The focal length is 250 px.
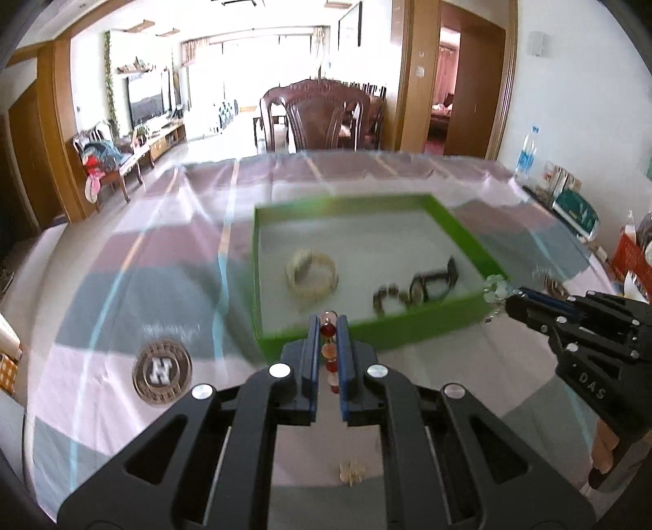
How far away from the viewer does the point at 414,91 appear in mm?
1764

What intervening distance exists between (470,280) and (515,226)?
0.911 feet

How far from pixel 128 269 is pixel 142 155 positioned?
129.05 inches

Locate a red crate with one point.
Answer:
[630,255]

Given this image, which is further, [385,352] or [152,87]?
[152,87]

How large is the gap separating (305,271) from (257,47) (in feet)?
18.95

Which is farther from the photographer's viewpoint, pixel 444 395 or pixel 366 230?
pixel 366 230

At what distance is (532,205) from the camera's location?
0.53 m

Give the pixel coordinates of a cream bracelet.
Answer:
[312, 273]

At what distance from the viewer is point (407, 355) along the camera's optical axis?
0.809ft

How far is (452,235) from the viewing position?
0.33 m

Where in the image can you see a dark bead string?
[387, 296]

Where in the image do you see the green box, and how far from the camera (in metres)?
(369, 326), 0.200 metres

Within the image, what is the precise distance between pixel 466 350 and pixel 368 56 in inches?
136.84

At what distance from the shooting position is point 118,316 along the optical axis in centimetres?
25.4

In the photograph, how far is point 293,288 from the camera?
294mm

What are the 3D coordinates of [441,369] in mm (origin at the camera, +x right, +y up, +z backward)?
(124, -120, -232)

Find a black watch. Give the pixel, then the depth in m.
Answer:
(436, 279), 0.320 m

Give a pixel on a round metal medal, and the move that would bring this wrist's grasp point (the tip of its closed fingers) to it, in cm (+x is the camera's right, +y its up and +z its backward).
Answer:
(162, 373), offset (-17.9, -9.1, -7.9)

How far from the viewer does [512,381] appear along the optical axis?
208 mm

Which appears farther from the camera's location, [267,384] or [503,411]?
[503,411]

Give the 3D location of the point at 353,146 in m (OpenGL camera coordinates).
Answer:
(0.115, 0.482, -0.998)

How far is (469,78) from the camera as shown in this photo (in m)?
2.13
